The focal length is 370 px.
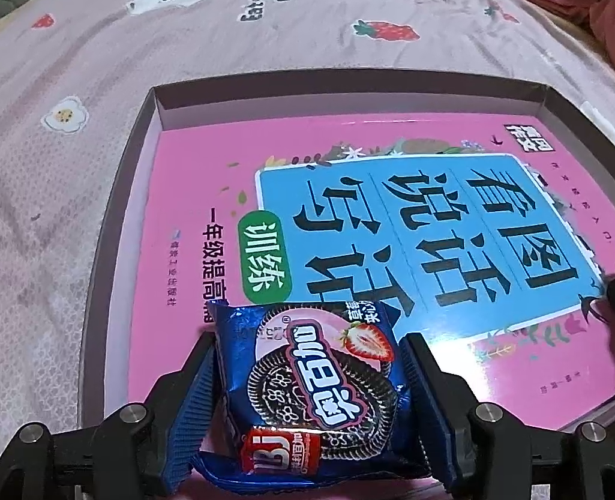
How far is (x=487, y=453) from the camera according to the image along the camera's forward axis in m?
0.062

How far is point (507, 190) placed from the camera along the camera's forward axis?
0.191 m

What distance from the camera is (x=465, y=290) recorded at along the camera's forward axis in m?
0.147

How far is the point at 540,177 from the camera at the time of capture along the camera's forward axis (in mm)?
201

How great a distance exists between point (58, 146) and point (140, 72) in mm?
101

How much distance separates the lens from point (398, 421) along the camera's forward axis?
87mm

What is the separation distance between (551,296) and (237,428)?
0.485 ft

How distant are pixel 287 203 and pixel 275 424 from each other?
4.58 inches

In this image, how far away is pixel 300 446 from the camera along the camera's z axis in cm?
7.8

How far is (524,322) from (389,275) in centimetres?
6.4

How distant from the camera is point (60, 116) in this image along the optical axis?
0.207m

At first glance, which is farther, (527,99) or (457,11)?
(457,11)

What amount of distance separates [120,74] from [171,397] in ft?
0.897

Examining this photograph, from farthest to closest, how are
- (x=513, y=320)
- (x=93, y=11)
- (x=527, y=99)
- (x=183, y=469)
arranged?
(x=93, y=11)
(x=527, y=99)
(x=513, y=320)
(x=183, y=469)

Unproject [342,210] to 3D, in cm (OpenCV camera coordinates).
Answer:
(1.7, -1.8, 17.5)

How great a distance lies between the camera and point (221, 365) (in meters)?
0.099

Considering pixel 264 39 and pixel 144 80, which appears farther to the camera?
pixel 264 39

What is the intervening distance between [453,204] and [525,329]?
0.246ft

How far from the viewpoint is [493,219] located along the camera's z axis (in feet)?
0.574

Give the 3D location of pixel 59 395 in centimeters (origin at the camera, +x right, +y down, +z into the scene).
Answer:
(-9.7, 5.7, 11.3)

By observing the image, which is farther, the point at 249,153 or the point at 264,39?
the point at 264,39

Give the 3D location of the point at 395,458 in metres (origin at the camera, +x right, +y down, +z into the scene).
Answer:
(0.022, 0.054, 0.083)

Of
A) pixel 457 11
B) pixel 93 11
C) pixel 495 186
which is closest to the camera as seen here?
pixel 495 186
